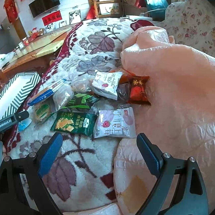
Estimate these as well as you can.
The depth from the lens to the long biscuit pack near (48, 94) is 17.3 cm.
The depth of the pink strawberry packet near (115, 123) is 18.7 cm.
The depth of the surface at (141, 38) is 26.7 cm.
